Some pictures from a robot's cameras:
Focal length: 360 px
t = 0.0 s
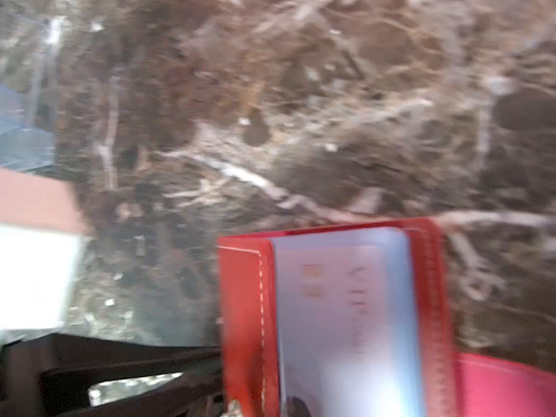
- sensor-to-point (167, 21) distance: 7.8 inches.
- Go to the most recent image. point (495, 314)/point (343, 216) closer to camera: Point (495, 314).
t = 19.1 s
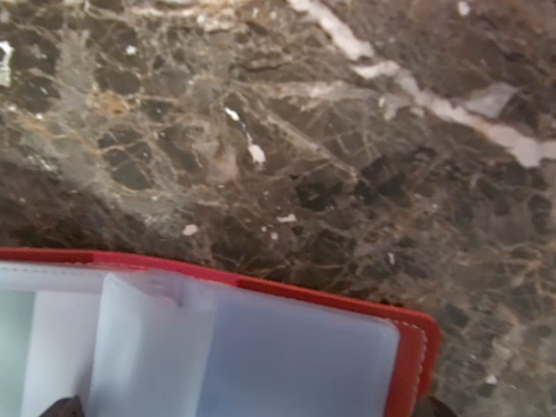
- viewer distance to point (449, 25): 4.1 inches.
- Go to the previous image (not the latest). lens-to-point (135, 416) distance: 4.8 inches.
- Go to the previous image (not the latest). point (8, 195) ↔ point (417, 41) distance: 5.1 inches.
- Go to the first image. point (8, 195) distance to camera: 3.0 inches.
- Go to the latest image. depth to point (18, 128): 4.0 inches.
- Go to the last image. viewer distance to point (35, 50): 4.0 inches.
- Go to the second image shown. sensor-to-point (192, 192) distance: 4.2 inches.
